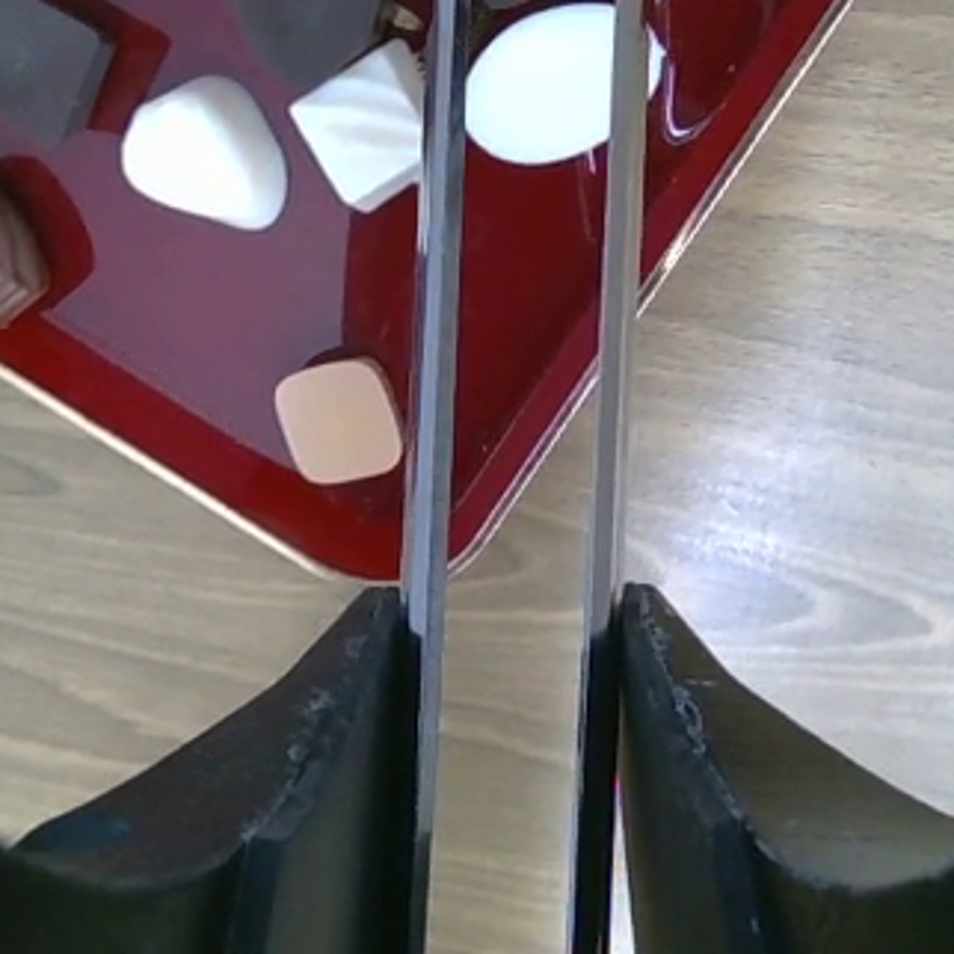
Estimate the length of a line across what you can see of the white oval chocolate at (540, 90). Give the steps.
Physical size ≈ 2.8 cm
Edges: (540, 13), (540, 164)
Size in the image = 164 - 13 = 151 px
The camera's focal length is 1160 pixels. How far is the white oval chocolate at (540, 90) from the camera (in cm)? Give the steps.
Depth = focal length · physical size / size in the image = 1160 · 2.8 / 151 = 21.5 cm
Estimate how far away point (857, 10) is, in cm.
23.0
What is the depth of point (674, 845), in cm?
9.5
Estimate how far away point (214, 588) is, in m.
0.30
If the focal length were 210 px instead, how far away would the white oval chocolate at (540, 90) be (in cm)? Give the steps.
Depth = focal length · physical size / size in the image = 210 · 2.8 / 151 = 3.9 cm
